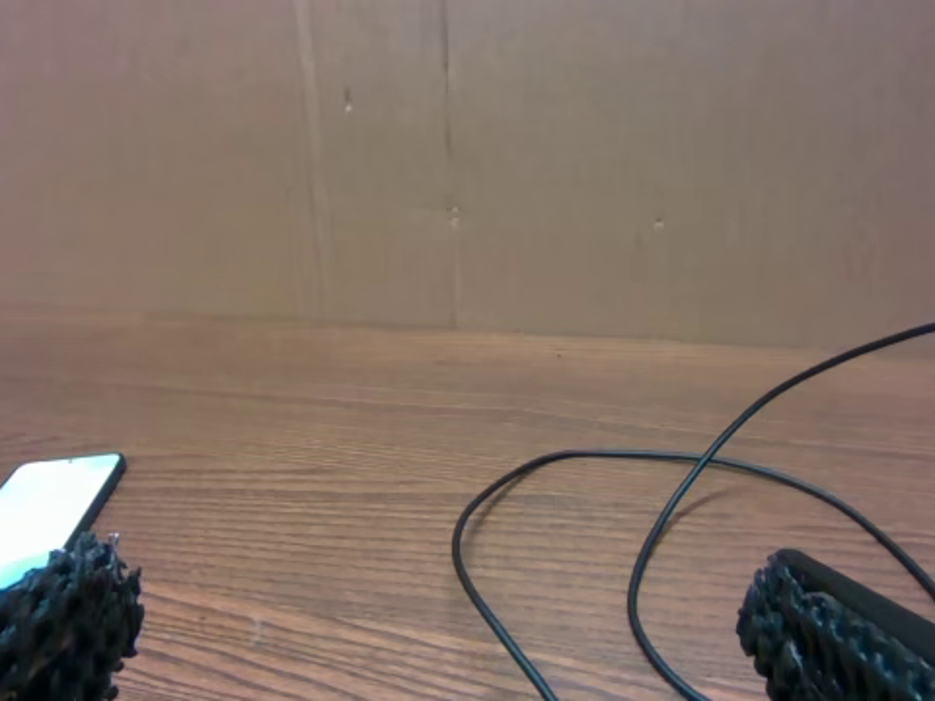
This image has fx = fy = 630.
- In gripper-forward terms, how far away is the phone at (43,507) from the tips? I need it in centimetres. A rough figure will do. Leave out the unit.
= 25
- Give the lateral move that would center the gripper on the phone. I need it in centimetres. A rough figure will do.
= 27 to the left
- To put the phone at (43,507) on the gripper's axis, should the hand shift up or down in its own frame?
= down
